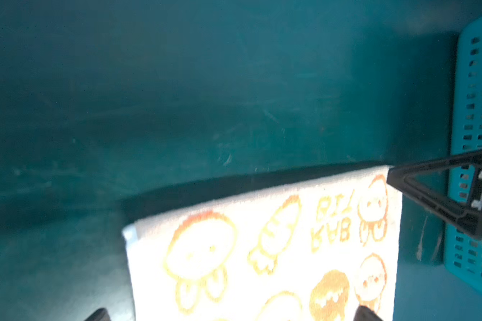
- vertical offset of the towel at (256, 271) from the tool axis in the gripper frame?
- 54 millimetres down.
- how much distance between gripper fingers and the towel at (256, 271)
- 84 millimetres.
